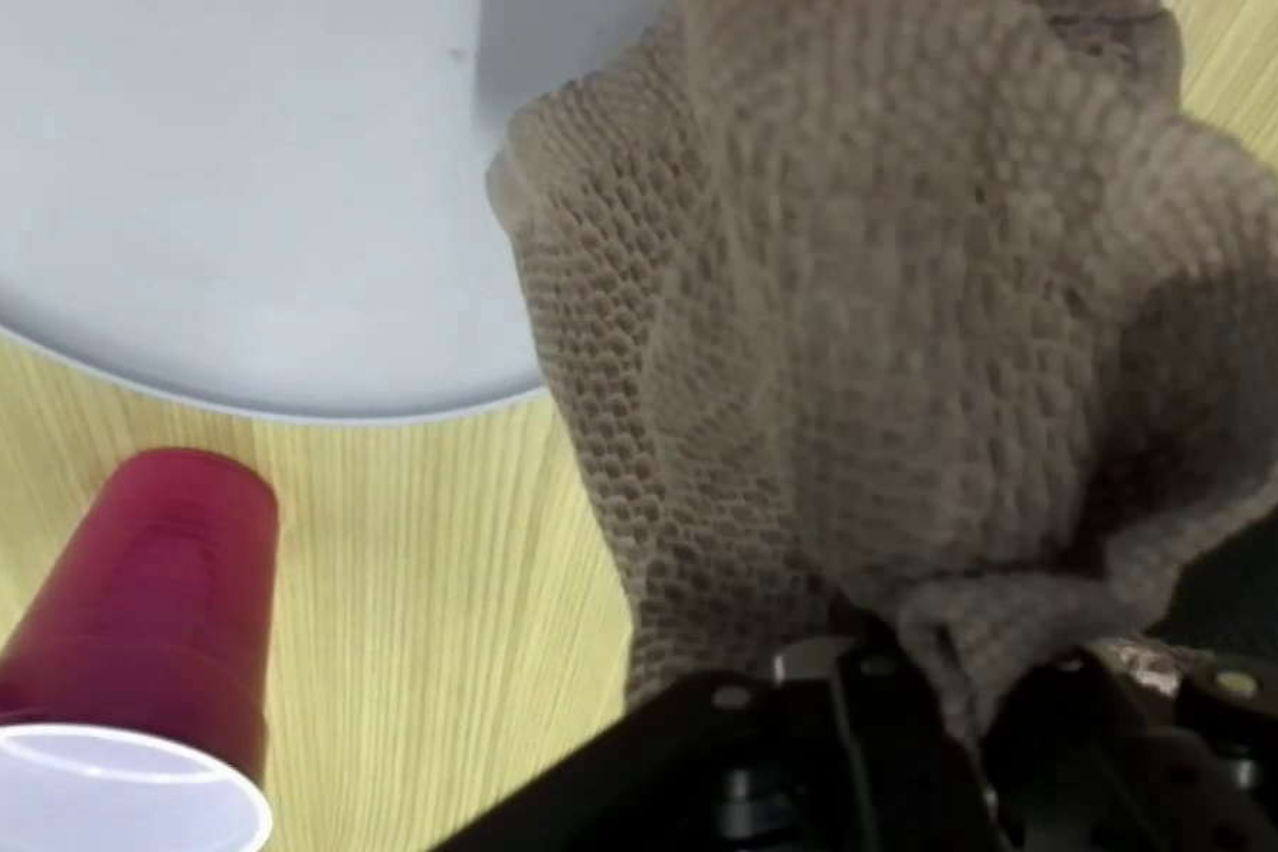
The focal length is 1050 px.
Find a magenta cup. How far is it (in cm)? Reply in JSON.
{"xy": [134, 619], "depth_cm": 29.9}
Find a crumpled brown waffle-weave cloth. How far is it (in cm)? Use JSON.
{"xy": [928, 287], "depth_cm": 13.1}
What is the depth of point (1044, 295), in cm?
13.0
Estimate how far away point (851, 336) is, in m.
0.133
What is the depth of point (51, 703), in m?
0.271
